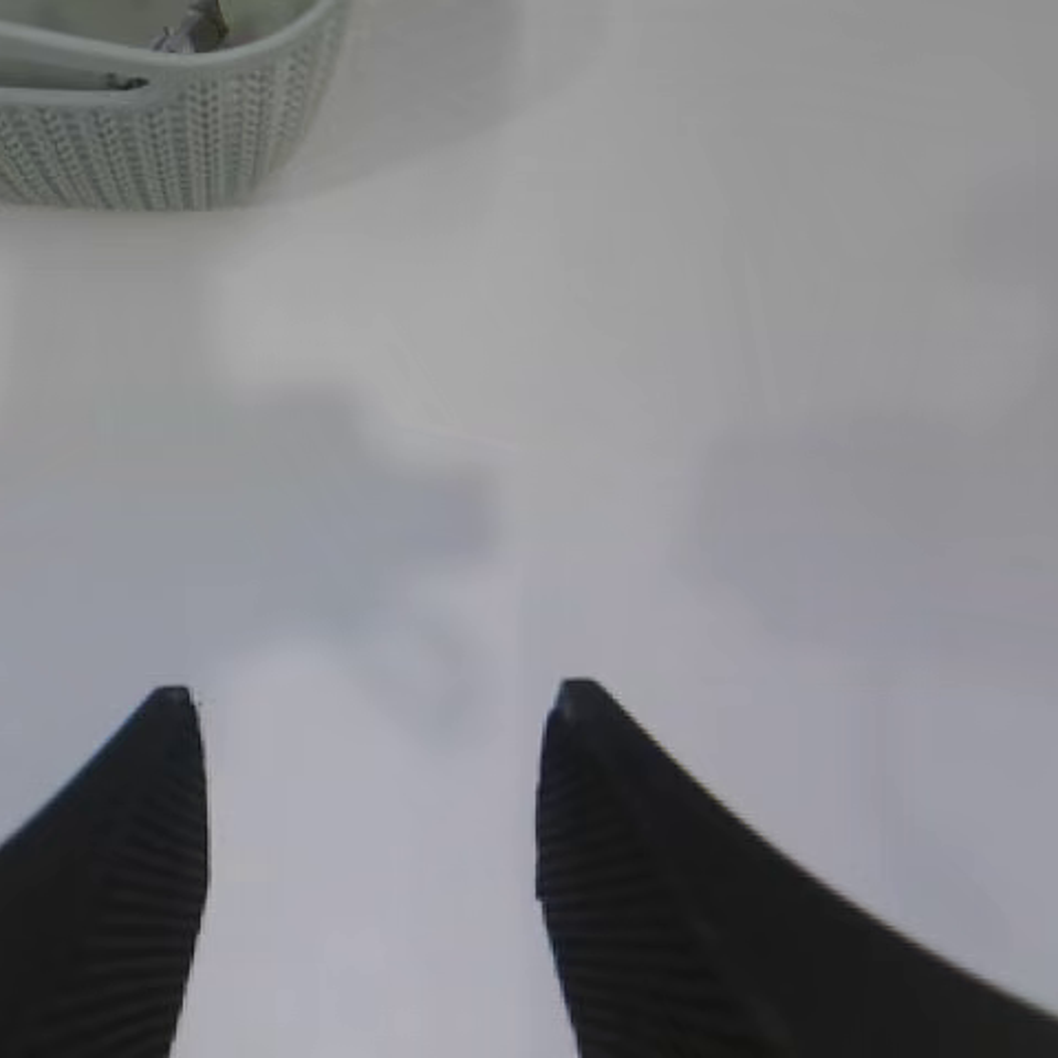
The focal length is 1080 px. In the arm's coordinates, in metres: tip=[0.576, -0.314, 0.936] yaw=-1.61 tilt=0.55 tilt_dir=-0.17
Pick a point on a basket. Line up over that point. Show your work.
Basket: pixel (150, 131)
Where the gripper would land: (310, 659)
Error right in the picture ≈ -0.034 m
Error up in the picture ≈ 0.114 m
Picture right, in the arm's axes = (cos(yaw), sin(yaw)) = (cos(-1.61), sin(-1.61)) = (-0.039, -0.999)
Picture up, in the arm's axes = (-sin(yaw), cos(yaw)) = (0.999, -0.039)
Move = error right × picture right + error up × picture up = -0.034 × (-0.039, -0.999) + 0.114 × (0.999, -0.039) = (0.115, 0.030) m
Target = tip + move = (0.576, -0.314) + (0.115, 0.030) = (0.691, -0.284) m
Distance to move = √(0.115² + 0.030²) = 0.119 m
Lined up before the move (within 0.02 m)? 0.119 ≥ 0.02, so no
